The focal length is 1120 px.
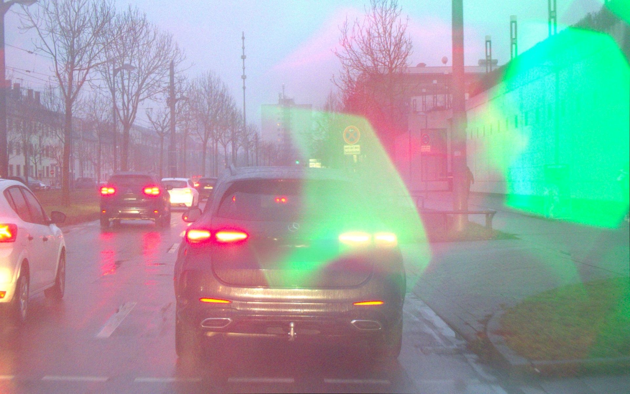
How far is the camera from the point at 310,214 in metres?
8.23

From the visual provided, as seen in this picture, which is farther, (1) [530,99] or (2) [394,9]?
(1) [530,99]

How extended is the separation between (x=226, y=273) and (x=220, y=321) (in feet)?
1.15

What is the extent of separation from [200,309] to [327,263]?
38.7 inches

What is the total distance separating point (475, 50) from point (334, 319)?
18.0 metres

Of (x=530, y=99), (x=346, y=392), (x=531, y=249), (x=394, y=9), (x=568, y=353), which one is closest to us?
(x=346, y=392)

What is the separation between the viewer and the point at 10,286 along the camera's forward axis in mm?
10366

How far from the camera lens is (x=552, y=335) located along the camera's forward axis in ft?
31.4

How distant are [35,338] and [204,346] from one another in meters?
2.90

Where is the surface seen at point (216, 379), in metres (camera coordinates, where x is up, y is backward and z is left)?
(-1.33, -8.08, 0.70)

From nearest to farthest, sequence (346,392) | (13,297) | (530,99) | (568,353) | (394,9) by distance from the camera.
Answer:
(346,392), (568,353), (13,297), (394,9), (530,99)

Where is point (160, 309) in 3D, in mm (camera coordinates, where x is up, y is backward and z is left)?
(-847, -8240, 1118)

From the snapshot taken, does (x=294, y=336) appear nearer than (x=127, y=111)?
Yes

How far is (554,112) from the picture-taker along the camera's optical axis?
1767 inches

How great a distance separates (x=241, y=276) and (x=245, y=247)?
0.22 metres

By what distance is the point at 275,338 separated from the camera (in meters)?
8.18

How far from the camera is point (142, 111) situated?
53074 millimetres

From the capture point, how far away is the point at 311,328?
8159 mm

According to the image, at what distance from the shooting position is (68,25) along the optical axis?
135ft

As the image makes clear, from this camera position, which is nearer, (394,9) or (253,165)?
(253,165)

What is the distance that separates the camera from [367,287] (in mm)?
8204

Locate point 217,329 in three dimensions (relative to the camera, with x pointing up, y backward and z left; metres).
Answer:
(-0.99, -8.19, 0.70)

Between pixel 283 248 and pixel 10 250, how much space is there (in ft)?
11.2
